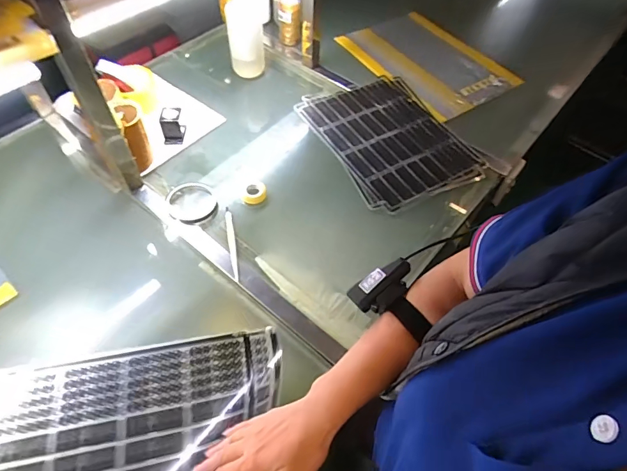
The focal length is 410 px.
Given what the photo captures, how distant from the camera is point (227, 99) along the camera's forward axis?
37.75 inches

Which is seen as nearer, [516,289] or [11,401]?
[516,289]

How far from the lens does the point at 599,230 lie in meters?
0.218

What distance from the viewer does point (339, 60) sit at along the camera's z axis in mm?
986

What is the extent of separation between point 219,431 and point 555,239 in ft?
1.416

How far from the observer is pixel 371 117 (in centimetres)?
88.2

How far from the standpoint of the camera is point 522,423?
8.32 inches

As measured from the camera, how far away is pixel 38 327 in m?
0.682

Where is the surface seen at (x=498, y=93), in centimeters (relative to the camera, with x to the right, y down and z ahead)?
(43.3, -33.3, 95.6)

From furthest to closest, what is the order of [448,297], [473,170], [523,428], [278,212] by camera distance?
1. [473,170]
2. [278,212]
3. [448,297]
4. [523,428]

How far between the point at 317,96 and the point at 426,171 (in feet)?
1.024

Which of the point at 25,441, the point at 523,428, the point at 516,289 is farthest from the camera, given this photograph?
the point at 25,441

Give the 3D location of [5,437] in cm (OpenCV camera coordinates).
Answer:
(-37.4, 24.5, 49.3)

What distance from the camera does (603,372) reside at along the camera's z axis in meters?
0.190

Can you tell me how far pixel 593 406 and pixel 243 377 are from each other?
431 mm

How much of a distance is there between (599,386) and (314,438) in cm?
25.1

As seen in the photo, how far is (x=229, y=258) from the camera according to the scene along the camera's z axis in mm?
655

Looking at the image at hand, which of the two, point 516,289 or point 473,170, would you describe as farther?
point 473,170

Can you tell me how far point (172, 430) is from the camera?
0.502 meters

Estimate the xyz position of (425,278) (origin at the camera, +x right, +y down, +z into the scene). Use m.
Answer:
(0.114, 0.044, 0.414)

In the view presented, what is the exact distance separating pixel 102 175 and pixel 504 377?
28.81 inches

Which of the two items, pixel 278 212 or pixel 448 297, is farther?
pixel 278 212

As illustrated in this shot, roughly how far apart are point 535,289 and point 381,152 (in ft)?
1.992
